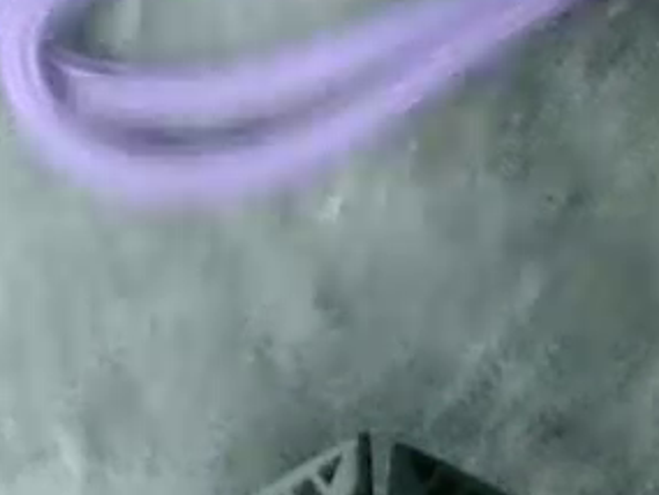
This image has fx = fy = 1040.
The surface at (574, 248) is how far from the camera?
The picture puts the surface at (574, 248) at a depth of 0.131 metres.
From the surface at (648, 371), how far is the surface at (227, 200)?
Going straight from the surface at (648, 371) to the surface at (227, 200) covers 0.057 metres.
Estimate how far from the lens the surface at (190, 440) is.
The depth of the surface at (190, 440) is 0.128 metres.
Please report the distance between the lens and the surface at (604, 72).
The distance between the camera and the surface at (604, 72) comes out to 0.134 metres.
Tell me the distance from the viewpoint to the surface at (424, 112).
Along the camera's viewing axis, the surface at (424, 112) is 0.133 metres out.
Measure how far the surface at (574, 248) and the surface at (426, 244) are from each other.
The distance of the surface at (574, 248) from the surface at (426, 244) is about 0.019 metres.
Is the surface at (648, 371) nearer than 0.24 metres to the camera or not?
Yes.
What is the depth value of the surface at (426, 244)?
In camera coordinates, the surface at (426, 244) has a depth of 0.131 metres.
